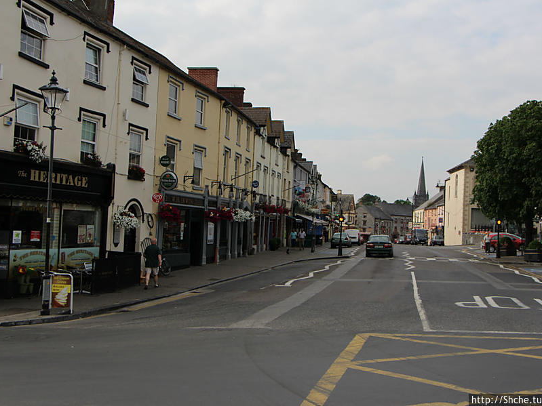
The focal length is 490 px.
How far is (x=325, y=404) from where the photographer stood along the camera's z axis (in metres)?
5.47

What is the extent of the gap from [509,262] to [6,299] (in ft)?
97.8

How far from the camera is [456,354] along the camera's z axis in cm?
797

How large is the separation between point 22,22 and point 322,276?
15.0 meters

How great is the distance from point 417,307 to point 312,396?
848 centimetres

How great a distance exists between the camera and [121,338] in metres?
9.30

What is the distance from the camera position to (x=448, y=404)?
17.9ft

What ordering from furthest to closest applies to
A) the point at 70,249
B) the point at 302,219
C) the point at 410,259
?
the point at 302,219, the point at 410,259, the point at 70,249

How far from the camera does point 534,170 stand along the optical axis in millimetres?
29637

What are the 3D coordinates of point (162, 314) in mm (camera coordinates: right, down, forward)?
(-2794, 2865, 12665)

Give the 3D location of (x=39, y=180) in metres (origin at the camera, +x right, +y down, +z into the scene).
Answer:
(-7.18, -0.69, 15.30)

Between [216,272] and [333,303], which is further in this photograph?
[216,272]

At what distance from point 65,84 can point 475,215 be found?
7070cm

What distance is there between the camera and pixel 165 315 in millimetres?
12444

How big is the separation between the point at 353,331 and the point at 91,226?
11.7 metres

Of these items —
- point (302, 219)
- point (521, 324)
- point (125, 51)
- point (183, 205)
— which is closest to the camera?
point (521, 324)

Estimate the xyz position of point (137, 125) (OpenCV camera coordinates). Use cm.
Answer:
(-561, -325, 2067)

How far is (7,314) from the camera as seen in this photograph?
11986mm

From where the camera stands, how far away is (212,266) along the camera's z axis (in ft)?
85.8

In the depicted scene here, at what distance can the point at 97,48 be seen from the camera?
60.6 feet

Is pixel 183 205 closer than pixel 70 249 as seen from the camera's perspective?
No

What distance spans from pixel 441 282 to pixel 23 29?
1758 centimetres

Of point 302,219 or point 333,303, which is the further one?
point 302,219
